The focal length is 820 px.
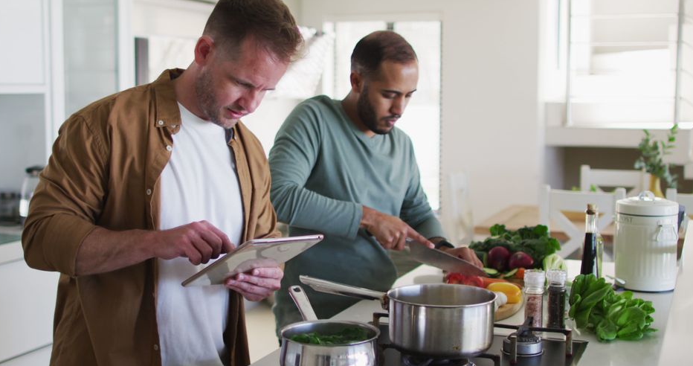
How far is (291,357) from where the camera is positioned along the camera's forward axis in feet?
4.06

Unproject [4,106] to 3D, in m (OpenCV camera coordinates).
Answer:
(-1.45, -0.33, 3.46)

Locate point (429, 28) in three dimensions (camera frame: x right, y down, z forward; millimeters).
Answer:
(632, -1177, 6271)

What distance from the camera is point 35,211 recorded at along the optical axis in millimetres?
1507

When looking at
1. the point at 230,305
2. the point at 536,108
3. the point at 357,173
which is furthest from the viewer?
the point at 536,108

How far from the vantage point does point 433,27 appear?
20.5 ft

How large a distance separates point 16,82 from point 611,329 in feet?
8.27

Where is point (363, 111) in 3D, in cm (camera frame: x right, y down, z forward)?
(5, -20, 227)

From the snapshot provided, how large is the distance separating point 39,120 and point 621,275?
7.95 feet

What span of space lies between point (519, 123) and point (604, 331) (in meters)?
4.36

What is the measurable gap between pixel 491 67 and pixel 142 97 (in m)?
4.52

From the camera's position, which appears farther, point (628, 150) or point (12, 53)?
point (628, 150)

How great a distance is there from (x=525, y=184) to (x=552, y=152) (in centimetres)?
51

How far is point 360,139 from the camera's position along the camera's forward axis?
230cm

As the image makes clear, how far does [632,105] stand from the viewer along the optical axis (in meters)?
6.89

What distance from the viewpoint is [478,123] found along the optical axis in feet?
19.5

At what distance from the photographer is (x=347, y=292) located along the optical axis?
1.55 metres

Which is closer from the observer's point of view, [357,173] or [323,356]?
[323,356]

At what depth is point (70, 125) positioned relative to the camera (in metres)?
1.55

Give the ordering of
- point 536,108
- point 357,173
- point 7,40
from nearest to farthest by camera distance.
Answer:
point 357,173 → point 7,40 → point 536,108

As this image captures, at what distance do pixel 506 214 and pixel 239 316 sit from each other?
3524 millimetres

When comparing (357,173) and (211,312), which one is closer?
(211,312)

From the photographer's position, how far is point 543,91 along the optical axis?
19.6 feet
